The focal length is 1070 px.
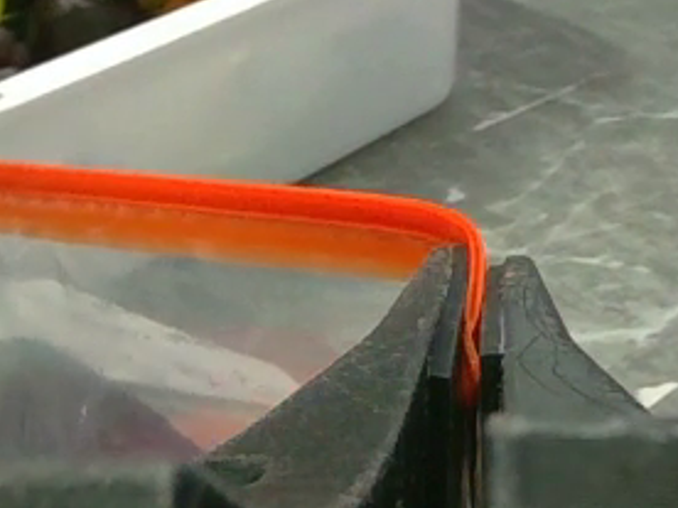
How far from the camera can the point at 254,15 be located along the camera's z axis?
508mm

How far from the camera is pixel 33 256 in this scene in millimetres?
222

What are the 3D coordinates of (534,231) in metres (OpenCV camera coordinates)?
(0.108, -0.012, 0.577)

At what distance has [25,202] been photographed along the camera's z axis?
212 mm

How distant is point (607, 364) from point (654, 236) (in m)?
0.096

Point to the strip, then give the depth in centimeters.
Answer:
(153, 204), 19.2 centimeters

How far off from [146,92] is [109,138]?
27 mm

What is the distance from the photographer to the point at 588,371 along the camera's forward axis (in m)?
0.102

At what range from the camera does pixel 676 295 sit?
1.725 feet

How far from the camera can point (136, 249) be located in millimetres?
202

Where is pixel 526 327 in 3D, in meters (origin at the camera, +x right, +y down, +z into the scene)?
(0.021, 0.008, 0.116)

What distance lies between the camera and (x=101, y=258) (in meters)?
0.209

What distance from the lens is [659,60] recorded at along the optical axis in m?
0.692
